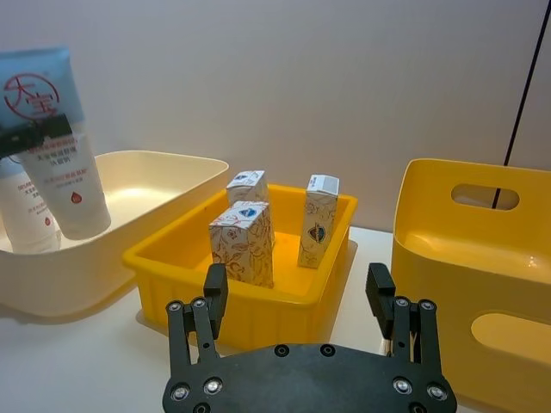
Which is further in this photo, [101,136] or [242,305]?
[101,136]

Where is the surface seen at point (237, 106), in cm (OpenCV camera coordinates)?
(-6.3, -15.8, 53.2)

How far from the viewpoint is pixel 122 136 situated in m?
0.64

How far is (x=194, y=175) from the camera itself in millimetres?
595

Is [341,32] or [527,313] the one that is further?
[341,32]

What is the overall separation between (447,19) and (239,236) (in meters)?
0.36

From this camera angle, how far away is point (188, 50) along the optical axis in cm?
52.7

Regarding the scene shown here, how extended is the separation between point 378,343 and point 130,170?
1.731 feet

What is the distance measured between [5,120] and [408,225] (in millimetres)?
476

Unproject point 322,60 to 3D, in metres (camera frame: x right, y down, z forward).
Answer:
(0.062, -0.201, 0.464)

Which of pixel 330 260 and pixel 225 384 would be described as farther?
pixel 330 260

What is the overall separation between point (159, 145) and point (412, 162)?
0.43 m

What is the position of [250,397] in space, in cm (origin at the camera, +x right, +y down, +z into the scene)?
(-0.8, 6.1, 10.8)

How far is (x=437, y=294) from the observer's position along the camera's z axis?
8.78 inches

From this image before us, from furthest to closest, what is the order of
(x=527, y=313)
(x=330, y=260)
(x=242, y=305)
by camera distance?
(x=330, y=260) > (x=242, y=305) > (x=527, y=313)

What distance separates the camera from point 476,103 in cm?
41.9

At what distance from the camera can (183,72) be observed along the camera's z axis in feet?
1.79

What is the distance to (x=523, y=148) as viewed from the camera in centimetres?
41.9

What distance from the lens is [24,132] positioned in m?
0.28

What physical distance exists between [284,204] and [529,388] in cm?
32.7

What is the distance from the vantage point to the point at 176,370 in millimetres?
122

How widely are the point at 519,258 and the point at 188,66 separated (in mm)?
555

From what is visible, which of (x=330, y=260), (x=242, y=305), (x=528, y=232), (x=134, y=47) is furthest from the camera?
(x=134, y=47)
